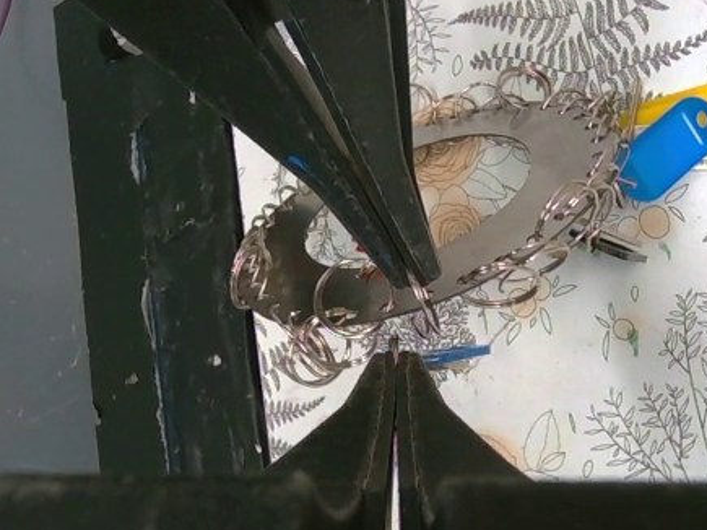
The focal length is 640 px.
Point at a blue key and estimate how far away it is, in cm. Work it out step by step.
Pixel: (680, 140)
Opposite edges: (648, 128), (688, 171)
Span in the image = sqrt((688 - 648)**2 + (171 - 128)**2) = 59 px
True span ~ 2.1 cm
Depth = focal length * true span / span in the image = 640 * 2.1 / 59 = 22.8 cm
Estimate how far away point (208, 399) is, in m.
0.341
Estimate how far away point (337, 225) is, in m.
0.306
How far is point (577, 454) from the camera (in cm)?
25.5
